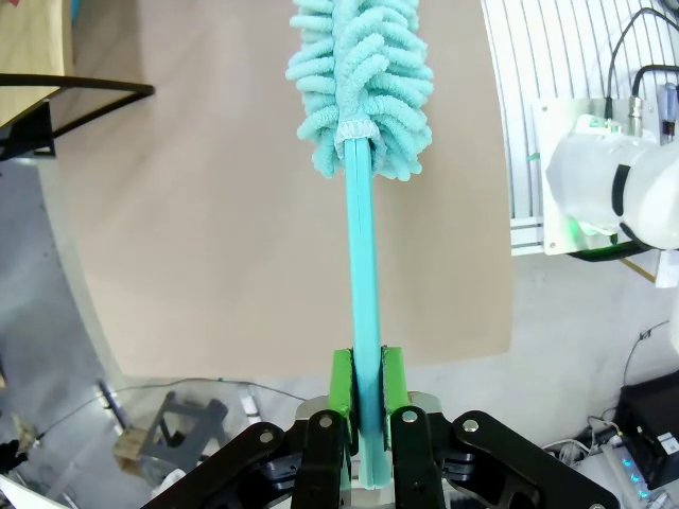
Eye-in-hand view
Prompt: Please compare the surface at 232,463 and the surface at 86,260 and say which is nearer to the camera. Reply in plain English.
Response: The nearer one is the surface at 232,463.

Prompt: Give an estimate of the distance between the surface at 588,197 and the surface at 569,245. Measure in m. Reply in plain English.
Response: 0.132 metres

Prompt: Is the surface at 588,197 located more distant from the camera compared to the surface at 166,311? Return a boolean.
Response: False

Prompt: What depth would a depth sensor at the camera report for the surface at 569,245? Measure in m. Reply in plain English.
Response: I'd say 0.536 metres.

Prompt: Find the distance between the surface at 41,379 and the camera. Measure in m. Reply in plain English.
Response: I'd estimate 1.843 metres.

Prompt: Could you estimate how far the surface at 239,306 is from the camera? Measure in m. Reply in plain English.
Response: The camera is 0.482 metres from the surface at 239,306.

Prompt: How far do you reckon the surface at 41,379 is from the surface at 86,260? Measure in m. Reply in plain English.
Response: 2.192 metres

